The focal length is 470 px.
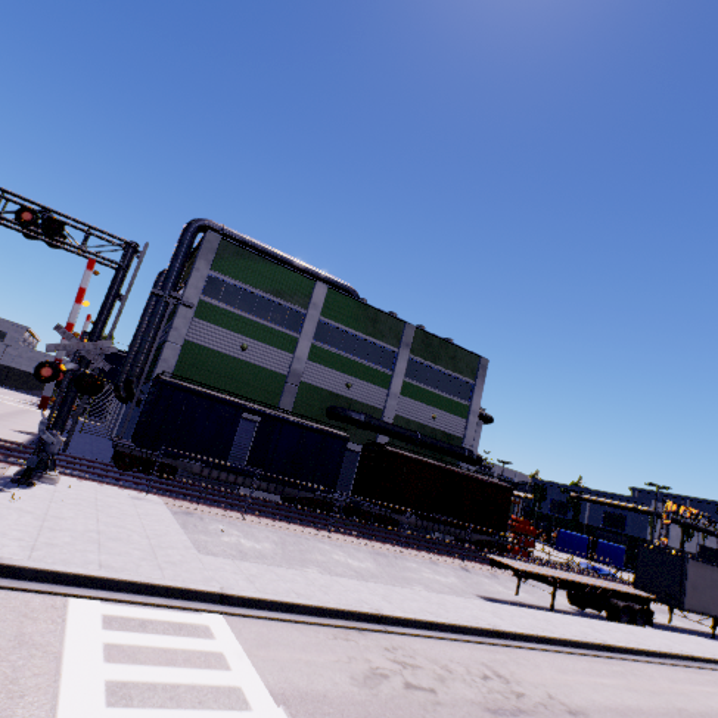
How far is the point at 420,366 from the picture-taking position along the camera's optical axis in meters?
37.5

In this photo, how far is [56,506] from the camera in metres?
12.9

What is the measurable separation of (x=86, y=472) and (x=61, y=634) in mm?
14763

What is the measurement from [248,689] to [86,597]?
3.54 metres

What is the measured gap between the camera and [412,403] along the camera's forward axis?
36607 millimetres

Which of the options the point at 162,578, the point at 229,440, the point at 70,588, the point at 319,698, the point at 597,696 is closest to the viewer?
the point at 319,698

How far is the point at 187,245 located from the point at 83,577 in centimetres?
2458

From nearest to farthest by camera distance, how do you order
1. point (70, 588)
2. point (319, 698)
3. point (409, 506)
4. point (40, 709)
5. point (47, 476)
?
1. point (40, 709)
2. point (319, 698)
3. point (70, 588)
4. point (47, 476)
5. point (409, 506)

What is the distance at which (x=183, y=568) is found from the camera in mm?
10682

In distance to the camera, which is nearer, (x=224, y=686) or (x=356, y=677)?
(x=224, y=686)

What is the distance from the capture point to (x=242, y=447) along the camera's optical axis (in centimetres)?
3000

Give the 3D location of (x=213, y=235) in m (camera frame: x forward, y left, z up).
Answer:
(29.50, 9.37, 7.90)

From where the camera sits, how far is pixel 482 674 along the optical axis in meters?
10.4

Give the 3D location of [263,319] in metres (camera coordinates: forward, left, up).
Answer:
(31.08, 6.45, 2.66)

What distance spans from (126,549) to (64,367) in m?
7.48

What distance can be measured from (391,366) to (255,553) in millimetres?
21542

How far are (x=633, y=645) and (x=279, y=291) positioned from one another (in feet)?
83.6

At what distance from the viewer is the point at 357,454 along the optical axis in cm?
3418

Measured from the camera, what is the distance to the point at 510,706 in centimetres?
909

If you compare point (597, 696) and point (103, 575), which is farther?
point (597, 696)

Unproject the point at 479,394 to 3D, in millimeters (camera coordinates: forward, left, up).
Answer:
(39901, -9962, -2923)

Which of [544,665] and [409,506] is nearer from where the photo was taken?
[544,665]

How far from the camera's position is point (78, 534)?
35.8ft
